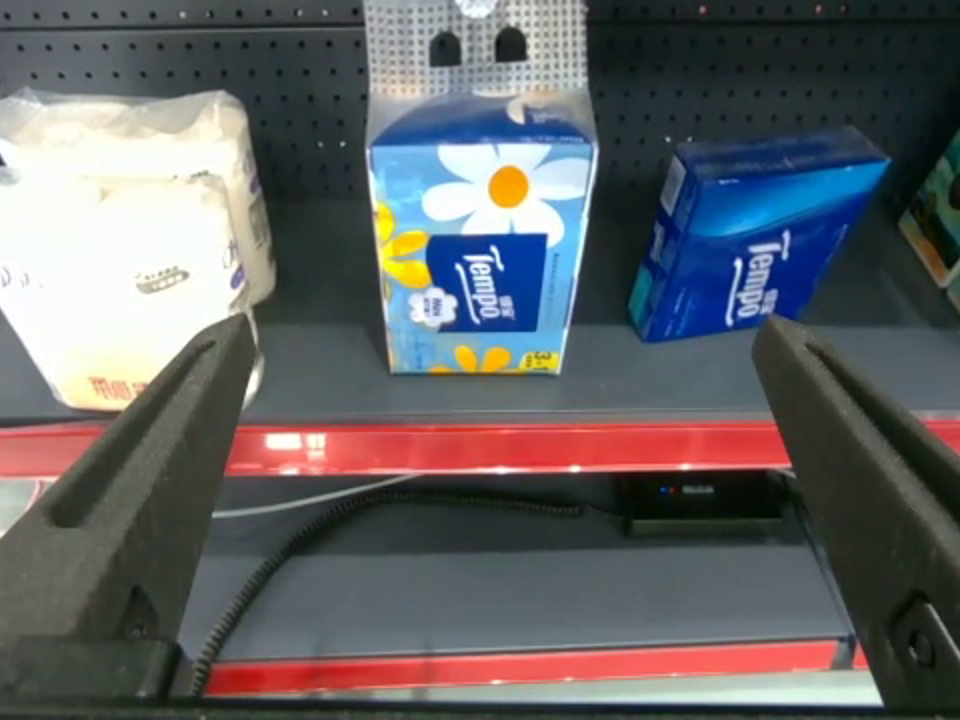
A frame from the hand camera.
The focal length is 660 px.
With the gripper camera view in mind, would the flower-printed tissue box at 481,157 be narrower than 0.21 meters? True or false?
True
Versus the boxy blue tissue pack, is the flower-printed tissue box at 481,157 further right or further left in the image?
Left
